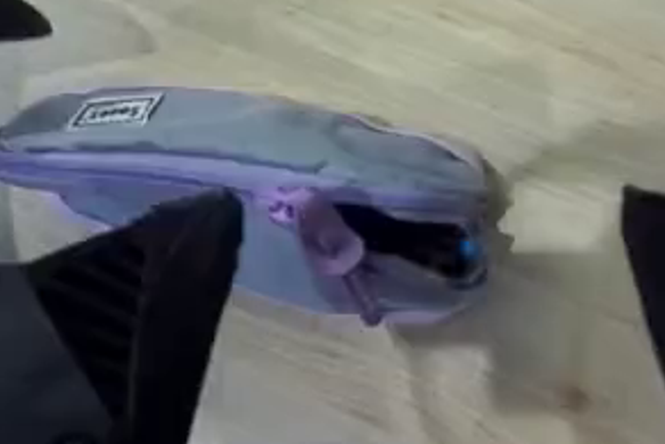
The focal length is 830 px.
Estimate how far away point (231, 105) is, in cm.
33.8
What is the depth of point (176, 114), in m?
0.336
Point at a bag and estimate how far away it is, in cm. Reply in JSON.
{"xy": [233, 171], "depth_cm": 30.0}
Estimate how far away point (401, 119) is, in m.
0.393
